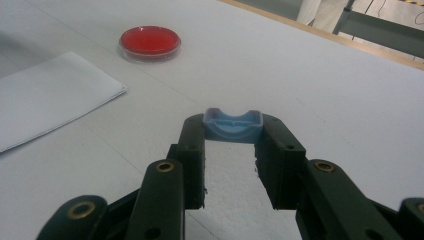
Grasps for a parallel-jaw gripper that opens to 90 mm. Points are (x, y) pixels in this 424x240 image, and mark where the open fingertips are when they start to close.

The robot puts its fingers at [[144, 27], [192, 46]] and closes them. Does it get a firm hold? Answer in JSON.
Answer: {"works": false, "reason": "slips"}

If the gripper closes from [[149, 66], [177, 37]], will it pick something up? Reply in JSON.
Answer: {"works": true}

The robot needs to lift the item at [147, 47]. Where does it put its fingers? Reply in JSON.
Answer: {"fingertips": [[115, 47], [184, 46]]}

